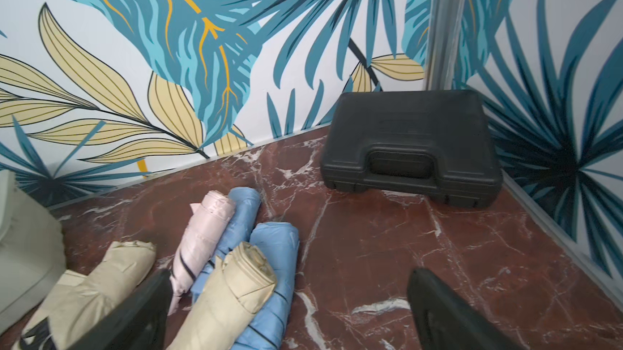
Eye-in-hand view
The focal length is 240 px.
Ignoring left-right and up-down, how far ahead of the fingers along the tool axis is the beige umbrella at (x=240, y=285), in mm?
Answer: Approx. 114 millimeters.
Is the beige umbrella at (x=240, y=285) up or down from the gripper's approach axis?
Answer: Down.
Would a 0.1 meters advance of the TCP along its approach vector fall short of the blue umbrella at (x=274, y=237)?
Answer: Yes.
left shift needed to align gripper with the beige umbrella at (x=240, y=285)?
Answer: Yes.
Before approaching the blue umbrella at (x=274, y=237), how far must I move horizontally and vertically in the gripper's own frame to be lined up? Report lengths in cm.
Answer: Left 2.6 centimeters / down 17.5 centimeters.
